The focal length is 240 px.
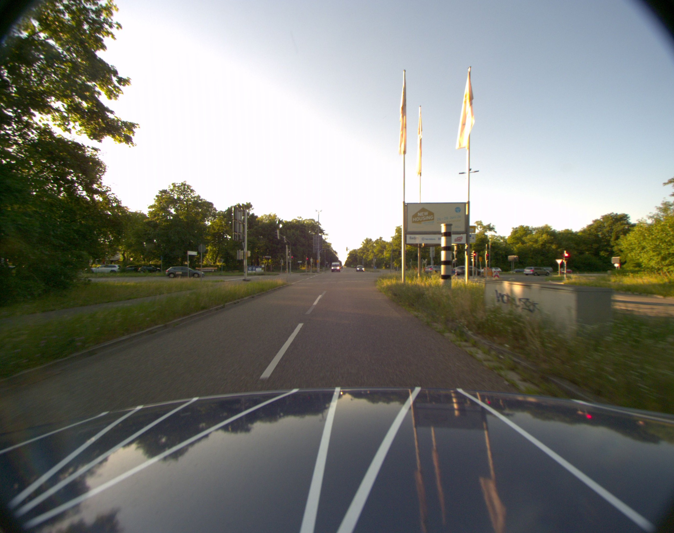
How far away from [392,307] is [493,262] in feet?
265

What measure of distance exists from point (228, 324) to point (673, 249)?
110 feet

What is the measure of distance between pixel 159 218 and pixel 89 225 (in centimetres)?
3385

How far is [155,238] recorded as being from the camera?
42532 millimetres

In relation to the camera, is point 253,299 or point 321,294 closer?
point 253,299

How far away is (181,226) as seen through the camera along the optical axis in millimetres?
42927

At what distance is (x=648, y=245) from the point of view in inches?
835

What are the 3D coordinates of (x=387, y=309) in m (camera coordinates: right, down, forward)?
(1.73, 1.43, 8.36)

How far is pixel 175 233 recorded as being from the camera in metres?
43.0

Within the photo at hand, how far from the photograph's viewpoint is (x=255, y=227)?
60289 millimetres

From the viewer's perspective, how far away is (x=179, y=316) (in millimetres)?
7038

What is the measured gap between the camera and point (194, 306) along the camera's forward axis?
7874 millimetres

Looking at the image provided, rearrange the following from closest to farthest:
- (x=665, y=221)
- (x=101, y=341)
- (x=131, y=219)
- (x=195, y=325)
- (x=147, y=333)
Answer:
(x=101, y=341) → (x=147, y=333) → (x=195, y=325) → (x=131, y=219) → (x=665, y=221)

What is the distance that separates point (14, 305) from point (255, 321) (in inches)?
365

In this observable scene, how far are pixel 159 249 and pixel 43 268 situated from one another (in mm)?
48022

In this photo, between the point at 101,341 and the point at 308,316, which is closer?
the point at 101,341

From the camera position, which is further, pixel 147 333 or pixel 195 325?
pixel 195 325

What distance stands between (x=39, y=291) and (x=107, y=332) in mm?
5967

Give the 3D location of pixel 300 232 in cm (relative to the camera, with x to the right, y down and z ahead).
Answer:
(-1201, -1175, 7612)

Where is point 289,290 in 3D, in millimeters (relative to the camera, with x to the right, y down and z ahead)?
(-3290, 1435, 16082)

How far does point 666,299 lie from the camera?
1360cm

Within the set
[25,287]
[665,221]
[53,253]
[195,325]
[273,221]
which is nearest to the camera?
[195,325]

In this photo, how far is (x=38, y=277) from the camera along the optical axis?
10715 mm
